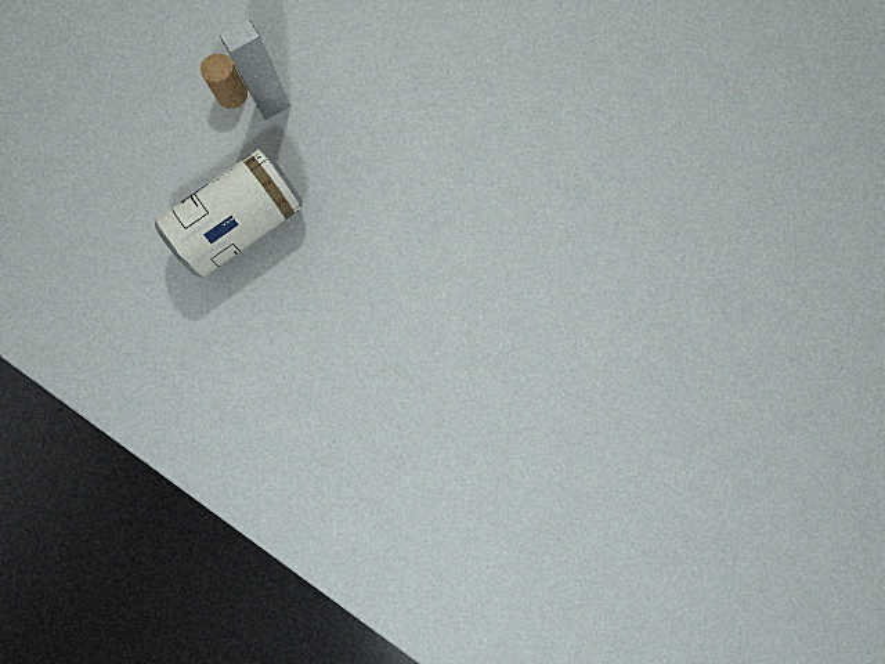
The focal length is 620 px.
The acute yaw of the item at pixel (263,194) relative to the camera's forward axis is 57°.
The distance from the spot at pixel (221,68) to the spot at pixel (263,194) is 15 cm.
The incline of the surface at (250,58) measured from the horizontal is 90°.
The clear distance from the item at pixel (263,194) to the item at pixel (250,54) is 6 cm.
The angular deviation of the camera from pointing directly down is 14°.
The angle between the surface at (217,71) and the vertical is 90°.
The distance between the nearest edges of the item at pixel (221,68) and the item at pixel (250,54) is 1 cm.
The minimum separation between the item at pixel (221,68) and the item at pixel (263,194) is 8 cm.
